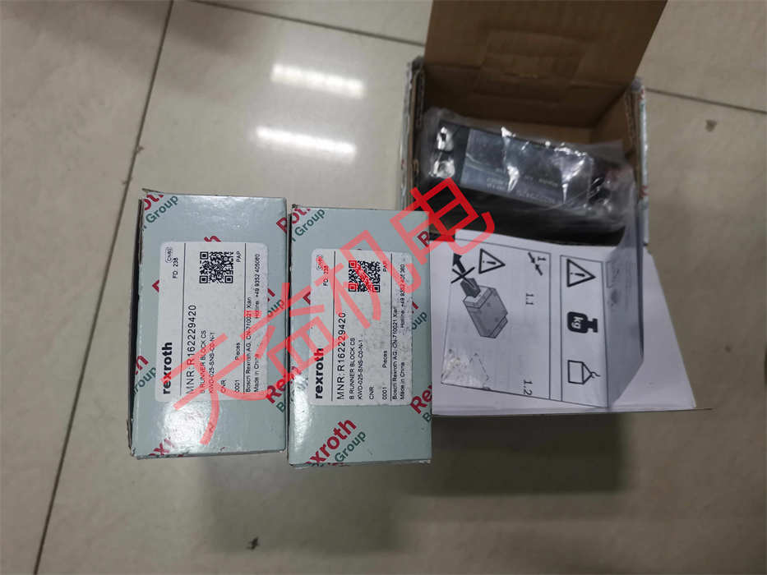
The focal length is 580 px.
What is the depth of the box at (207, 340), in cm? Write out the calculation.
Opposite edges: (201, 194), (201, 456)
Real size ≈ 13.0 cm
Apparent size = 456 - 194 = 262 px
Depth = focal length × real size / apparent size = 580 × 13.0 / 262 = 28.8 cm
